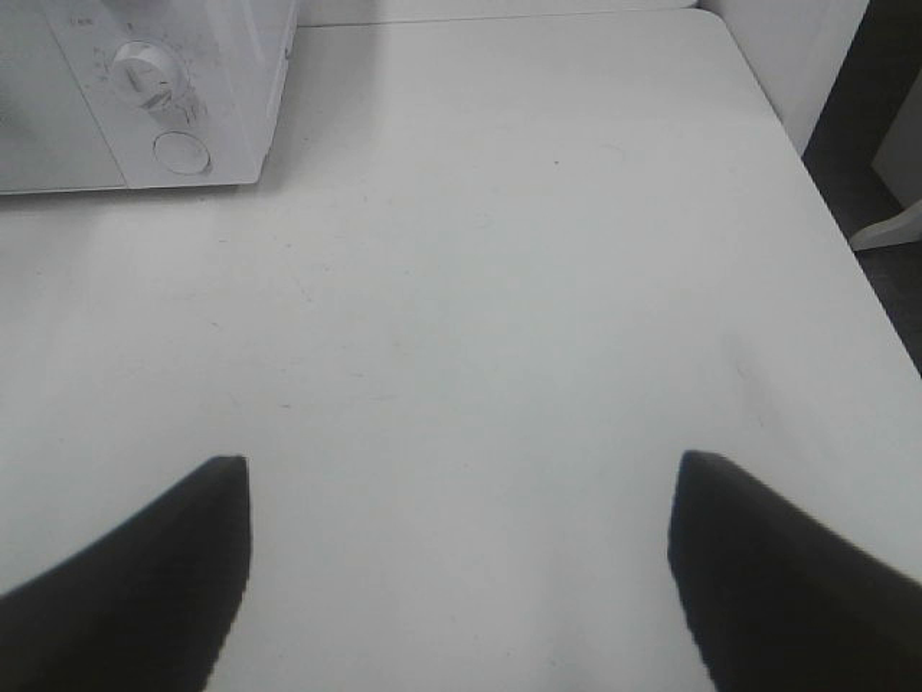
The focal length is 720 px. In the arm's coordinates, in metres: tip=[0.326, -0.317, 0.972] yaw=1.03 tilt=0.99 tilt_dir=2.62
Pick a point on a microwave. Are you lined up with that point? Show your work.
Microwave: pixel (136, 94)
Where the gripper would land if lowered vertically: below the picture
Offset right in the picture ≈ -0.193 m
Offset up in the picture ≈ 0.321 m
Picture right, in the arm's axes = (cos(yaw), sin(yaw)) = (cos(1.03), sin(1.03)) = (0.515, 0.857)
Picture up, in the arm's axes = (-sin(yaw), cos(yaw)) = (-0.857, 0.515)
Move = offset right × picture right + offset up × picture up = -0.193 × (0.515, 0.857) + 0.321 × (-0.857, 0.515) = (-0.374, 0.000) m
Target = tip + move = (0.326, -0.317) + (-0.374, 0.000) = (-0.048, -0.317) m
Length of the move = √((-0.374)² + 0.000²) = 0.374 m
Lined up (within 0.02 m)? 0.374 ≥ 0.02, so no
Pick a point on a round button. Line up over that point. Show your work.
Round button: pixel (180, 152)
Where the gripper would land if lowered vertically: below the picture
Offset right in the picture ≈ -0.188 m
Offset up in the picture ≈ 0.334 m
Picture right, in the arm's axes = (cos(yaw), sin(yaw)) = (cos(1.03), sin(1.03)) = (0.515, 0.857)
Picture up, in the arm's axes = (-sin(yaw), cos(yaw)) = (-0.857, 0.515)
Move = offset right × picture right + offset up × picture up = -0.188 × (0.515, 0.857) + 0.334 × (-0.857, 0.515) = (-0.383, 0.011) m
Target = tip + move = (0.326, -0.317) + (-0.383, 0.011) = (-0.057, -0.306) m
Length of the move = √((-0.383)² + 0.011²) = 0.383 m
Lined up before moving (within 0.02 m)? 0.383 ≥ 0.02, so no
